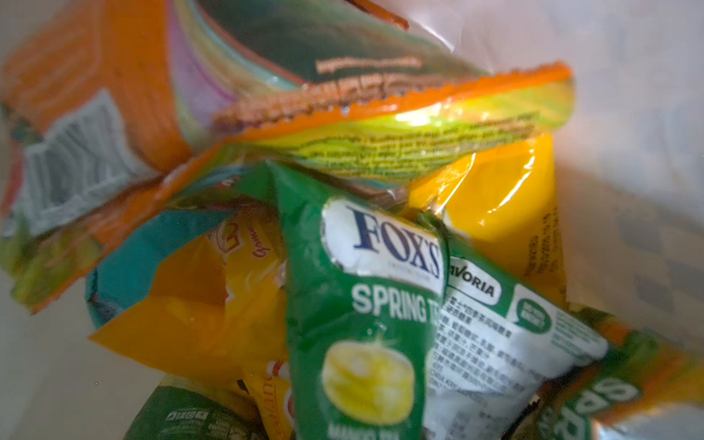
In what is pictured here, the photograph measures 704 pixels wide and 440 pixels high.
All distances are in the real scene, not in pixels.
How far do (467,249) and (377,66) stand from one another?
63 millimetres

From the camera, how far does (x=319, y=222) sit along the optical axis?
2.17 inches

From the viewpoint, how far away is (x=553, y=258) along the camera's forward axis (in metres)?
0.101

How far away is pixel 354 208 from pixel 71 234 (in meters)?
0.067

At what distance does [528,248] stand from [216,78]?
0.341 feet

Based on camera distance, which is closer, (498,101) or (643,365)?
(498,101)

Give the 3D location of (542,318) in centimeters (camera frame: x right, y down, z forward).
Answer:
(5.8, 2.8, 8.6)

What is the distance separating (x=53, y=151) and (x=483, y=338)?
0.114 m

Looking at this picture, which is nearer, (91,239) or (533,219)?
(91,239)

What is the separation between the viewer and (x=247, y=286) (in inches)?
3.32

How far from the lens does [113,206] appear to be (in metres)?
0.064

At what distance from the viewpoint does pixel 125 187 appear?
6.0cm

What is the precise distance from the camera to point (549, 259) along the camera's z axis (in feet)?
0.332

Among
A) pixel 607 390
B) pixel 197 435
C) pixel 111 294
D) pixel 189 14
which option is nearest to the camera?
pixel 189 14

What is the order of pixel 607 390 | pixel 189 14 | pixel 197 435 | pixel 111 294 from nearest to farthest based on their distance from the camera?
1. pixel 189 14
2. pixel 607 390
3. pixel 197 435
4. pixel 111 294

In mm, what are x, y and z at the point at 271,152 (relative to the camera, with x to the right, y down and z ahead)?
(-16, -13, 56)

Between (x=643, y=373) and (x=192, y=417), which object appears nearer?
(x=643, y=373)

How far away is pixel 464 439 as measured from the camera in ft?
0.305

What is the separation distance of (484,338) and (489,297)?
0.011 metres

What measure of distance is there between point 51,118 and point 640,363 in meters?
0.157

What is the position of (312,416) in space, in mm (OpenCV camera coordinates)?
(-7, 34, 53)

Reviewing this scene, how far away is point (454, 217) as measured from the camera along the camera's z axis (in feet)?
0.315

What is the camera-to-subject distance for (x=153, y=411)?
0.380 ft
